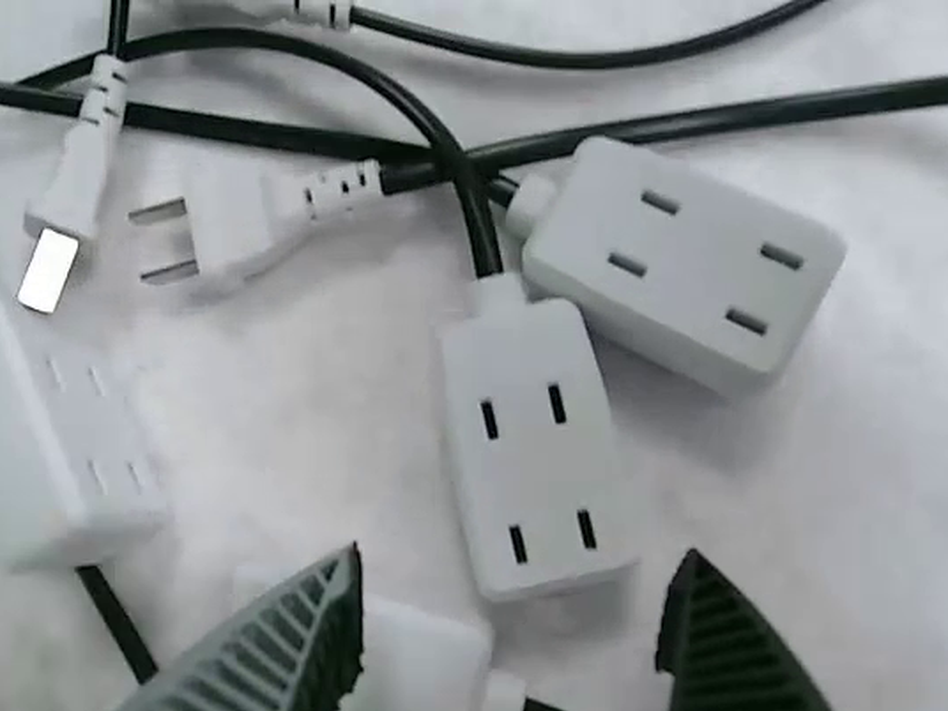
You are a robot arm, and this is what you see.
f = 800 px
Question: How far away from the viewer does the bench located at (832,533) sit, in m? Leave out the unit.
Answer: 0.137

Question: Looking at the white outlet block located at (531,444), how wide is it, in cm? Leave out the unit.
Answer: 2.7

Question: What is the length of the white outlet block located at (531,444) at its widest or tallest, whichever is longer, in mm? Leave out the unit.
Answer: 54

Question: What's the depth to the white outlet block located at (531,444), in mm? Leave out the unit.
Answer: 137

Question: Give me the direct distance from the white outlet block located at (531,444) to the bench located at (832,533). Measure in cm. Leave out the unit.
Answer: 5.3

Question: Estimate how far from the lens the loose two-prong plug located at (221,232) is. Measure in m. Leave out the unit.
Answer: 0.144

